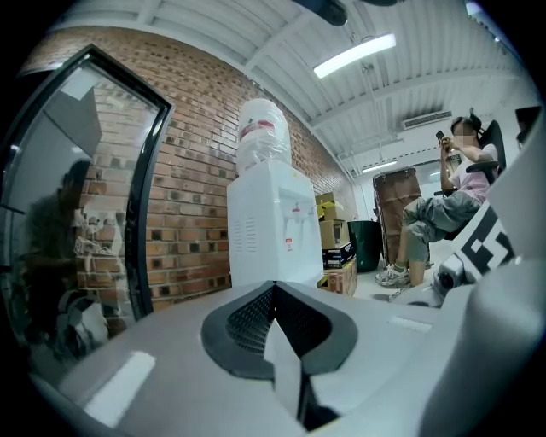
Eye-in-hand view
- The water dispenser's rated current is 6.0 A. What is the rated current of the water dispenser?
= The water dispenser's rated current is 6.0 A.
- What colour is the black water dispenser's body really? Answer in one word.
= White
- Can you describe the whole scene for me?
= A wide-angle view shows a room with a brick wall and a white ceiling with long lights. A white water dispenser with a large bottle on top stands near the middle, with boxes behind it and a glass-panelled, dark-framed door or panel on the left. On the right, a person sits in a chair holding up a phone-like object, and part of a dark gripper is visible at the bottom.
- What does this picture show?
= It shows a fisheye view of a room with a white water dispenser by a brick wall and a person seated on the right.
- please estimate depth for the dispenser @ (269, 222)
Answer in meters. Number only.
= 0.364
